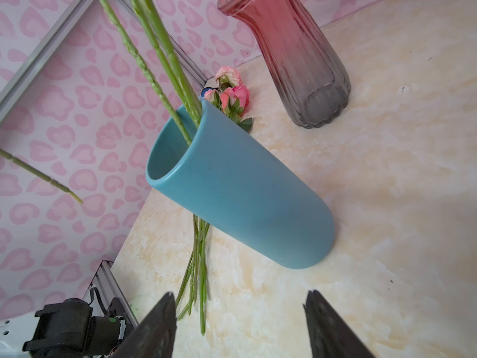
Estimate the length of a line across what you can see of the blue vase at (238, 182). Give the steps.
Actual span ≈ 21.8 cm
Edge pixels: (161, 131), (332, 243)
Apparent span = √((332 − 161)² + (243 − 131)²) = 204 px
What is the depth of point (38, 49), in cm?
52.4
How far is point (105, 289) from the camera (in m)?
0.593
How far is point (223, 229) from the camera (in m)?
0.184
